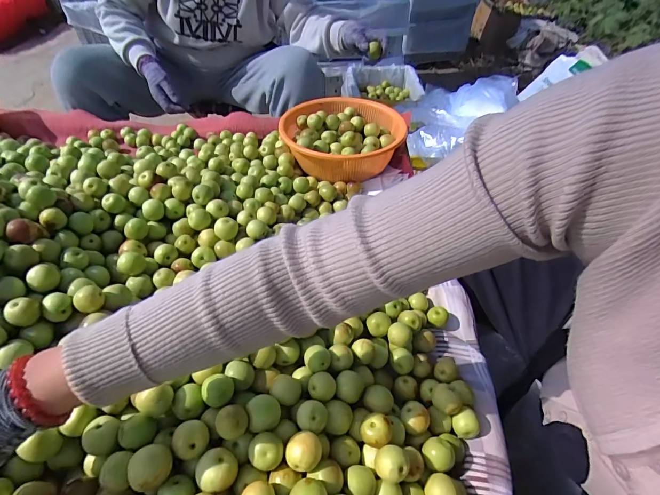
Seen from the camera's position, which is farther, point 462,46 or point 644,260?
point 462,46

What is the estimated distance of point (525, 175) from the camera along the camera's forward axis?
7.39 inches

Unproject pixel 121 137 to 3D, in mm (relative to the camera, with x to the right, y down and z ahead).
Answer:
(-546, -287, 970)

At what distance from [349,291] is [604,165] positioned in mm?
161

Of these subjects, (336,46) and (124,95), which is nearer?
(336,46)

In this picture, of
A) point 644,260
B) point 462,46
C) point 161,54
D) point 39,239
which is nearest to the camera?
point 644,260

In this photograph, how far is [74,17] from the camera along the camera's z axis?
1892mm

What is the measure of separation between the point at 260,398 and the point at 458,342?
0.988 ft

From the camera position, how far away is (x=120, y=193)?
2.019 ft

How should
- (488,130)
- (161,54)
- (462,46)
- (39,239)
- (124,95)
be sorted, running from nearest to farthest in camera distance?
(488,130), (39,239), (124,95), (161,54), (462,46)

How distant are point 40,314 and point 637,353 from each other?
0.55 m

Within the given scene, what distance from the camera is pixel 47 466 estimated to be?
0.36m

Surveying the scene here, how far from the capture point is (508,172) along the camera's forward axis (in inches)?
7.72

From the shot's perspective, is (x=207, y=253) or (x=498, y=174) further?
(x=207, y=253)

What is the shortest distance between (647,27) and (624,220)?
2284 millimetres

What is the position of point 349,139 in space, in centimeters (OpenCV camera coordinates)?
(4.1, -22.6, 77.2)

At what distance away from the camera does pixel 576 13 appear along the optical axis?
6.806 feet

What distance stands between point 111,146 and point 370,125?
0.65 meters

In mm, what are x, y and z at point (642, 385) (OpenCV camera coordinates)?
(177, 78, 209)

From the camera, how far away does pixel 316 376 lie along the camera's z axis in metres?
0.40

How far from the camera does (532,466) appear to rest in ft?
2.17

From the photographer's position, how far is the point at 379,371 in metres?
0.47

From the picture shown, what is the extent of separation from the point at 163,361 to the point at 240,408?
12.2 centimetres
